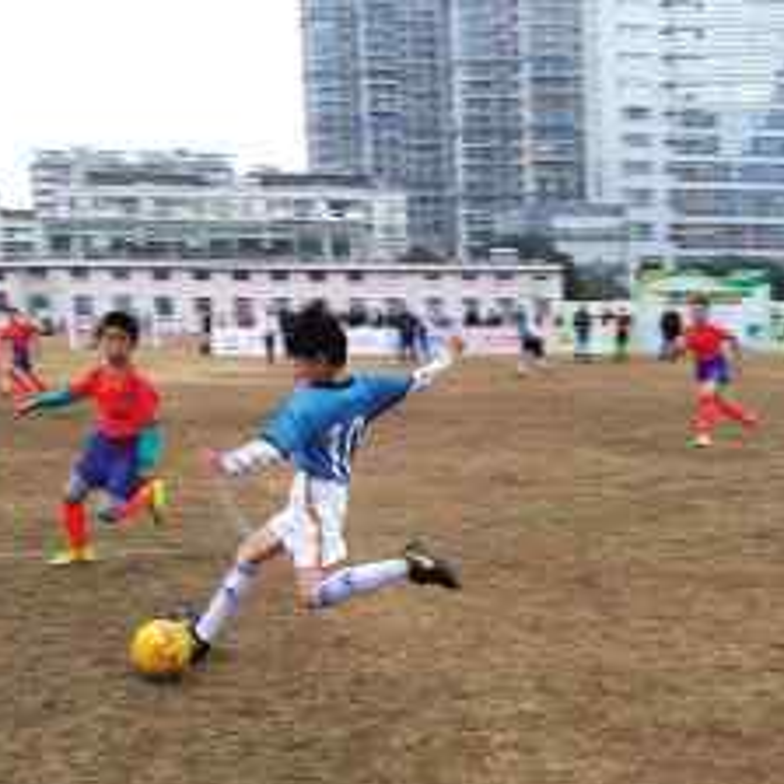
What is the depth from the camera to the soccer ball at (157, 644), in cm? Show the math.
Opposite edges: (128, 647), (194, 647)
Physical span parallel to the image plane: about 32.9 cm
Span in pixels = 194 - 128 = 66 px
Focal length: about 1300 px
Depth = focal length * physical span / span in pixels = 1300 * 32.9 / 66 = 648.0 cm
